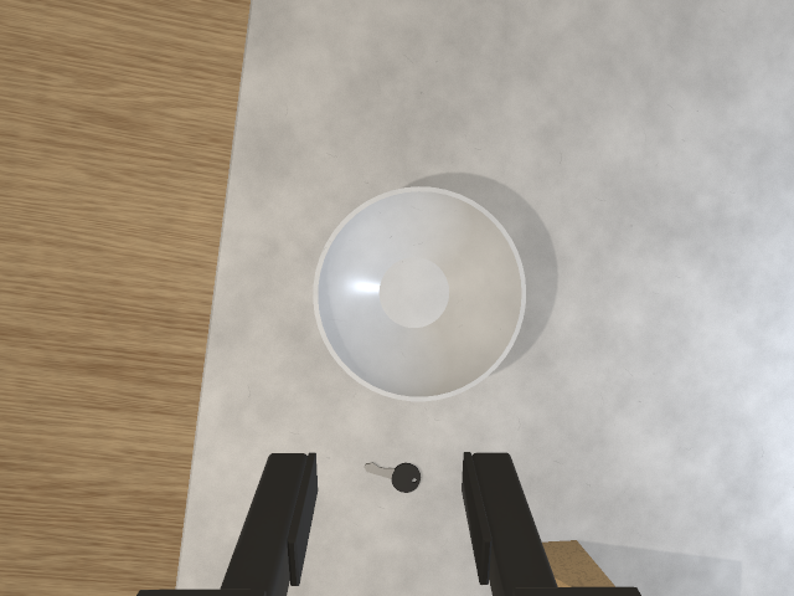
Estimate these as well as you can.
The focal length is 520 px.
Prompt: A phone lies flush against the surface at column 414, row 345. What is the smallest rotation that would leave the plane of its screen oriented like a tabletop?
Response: 34°

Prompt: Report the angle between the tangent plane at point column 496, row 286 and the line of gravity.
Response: 48°

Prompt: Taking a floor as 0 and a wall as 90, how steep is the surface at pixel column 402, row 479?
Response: 0°

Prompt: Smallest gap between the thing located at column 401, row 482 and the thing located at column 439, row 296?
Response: 0.075m

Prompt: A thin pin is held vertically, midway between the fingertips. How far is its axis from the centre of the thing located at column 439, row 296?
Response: 0.051m

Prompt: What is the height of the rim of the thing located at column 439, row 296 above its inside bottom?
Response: 0.041m

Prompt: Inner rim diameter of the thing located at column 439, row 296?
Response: 0.151m

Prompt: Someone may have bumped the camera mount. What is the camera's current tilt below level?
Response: 84°

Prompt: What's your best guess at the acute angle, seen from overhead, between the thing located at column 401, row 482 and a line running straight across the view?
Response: 28°

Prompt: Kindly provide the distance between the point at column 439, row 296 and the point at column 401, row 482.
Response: 0.158m

